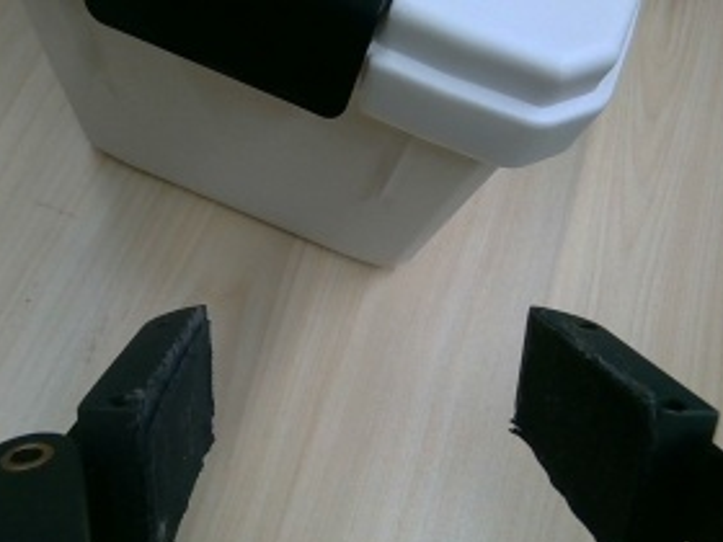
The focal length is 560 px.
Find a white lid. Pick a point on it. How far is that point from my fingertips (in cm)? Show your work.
Where the fingertips would meet: at (365, 347), depth ~ 11.4 cm
White lid: at (489, 73), depth ~ 12.0 cm
Forward = object depth - fingertip depth = 12.0 - 11.4 = 0.6 cm
Right of the fingertips ~ 2.7 cm
Down from the fingertips ~ -5.8 cm
Straight-line distance = sqrt(forward**2 + right**2 + down**2) = sqrt(0.6**2 + 2.7**2 + (-5.8)**2) = 6.4 cm
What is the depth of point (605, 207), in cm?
28.5
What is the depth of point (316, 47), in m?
0.121
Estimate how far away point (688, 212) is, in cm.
29.1
